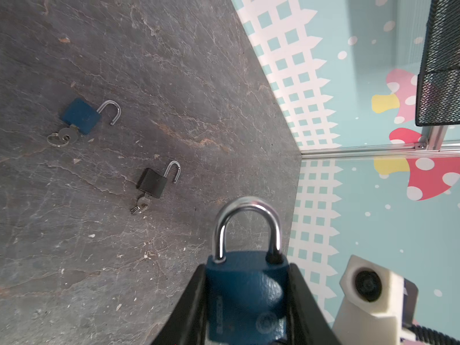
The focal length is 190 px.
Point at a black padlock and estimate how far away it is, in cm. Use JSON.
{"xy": [151, 185], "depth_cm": 25.1}
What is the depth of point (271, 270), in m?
0.08
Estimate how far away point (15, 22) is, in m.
0.17
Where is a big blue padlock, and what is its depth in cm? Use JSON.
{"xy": [247, 278], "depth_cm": 8.2}
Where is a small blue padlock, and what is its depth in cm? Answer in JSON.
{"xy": [80, 116], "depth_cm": 19.3}
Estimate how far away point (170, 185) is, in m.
0.29
